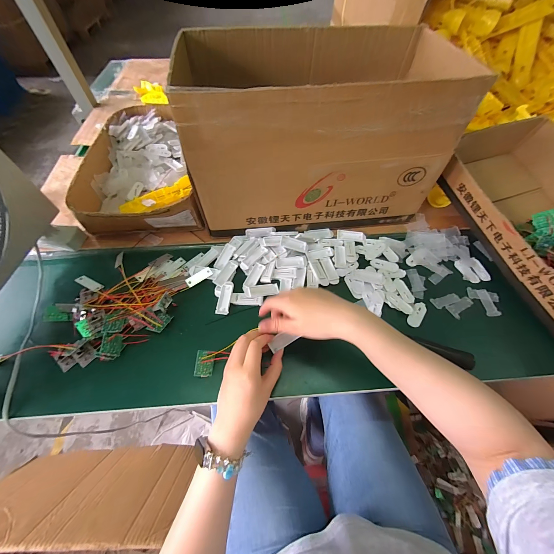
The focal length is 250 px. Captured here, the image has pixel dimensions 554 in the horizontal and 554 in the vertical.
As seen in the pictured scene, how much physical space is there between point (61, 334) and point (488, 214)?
0.73 meters

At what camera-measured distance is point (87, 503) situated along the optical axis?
0.50 metres

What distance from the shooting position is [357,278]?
0.44 metres

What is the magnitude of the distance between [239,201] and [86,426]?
1142 mm

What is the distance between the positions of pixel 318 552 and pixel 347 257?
460mm

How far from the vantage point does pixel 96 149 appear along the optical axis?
0.51 m

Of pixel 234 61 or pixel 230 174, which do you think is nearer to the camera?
pixel 230 174

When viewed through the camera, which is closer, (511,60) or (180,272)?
(180,272)

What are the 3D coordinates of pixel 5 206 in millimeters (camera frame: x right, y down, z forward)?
(-408, -105, 371)

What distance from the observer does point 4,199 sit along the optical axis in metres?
0.37

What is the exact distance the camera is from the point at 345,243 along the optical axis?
0.49 metres

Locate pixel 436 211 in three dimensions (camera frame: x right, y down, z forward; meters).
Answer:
(0.351, -0.145, 0.545)

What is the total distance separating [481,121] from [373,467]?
30.08 inches

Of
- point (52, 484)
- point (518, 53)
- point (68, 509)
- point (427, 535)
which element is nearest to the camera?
point (427, 535)

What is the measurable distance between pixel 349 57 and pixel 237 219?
0.34m

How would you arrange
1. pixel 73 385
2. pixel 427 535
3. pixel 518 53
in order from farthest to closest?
pixel 518 53, pixel 427 535, pixel 73 385

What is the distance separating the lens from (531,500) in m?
0.21

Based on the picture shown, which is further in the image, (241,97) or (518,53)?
(518,53)

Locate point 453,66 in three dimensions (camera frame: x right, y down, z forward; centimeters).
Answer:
(26.3, -31.4, 36.8)

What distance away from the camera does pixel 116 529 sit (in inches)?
17.77

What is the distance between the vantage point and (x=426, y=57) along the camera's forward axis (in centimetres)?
41.3

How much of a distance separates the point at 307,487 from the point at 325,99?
2.103ft

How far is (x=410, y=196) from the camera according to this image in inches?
17.90
